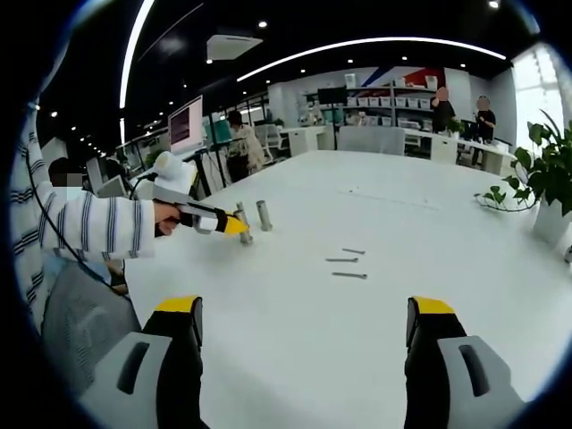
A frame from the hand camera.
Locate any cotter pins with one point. (351,260)
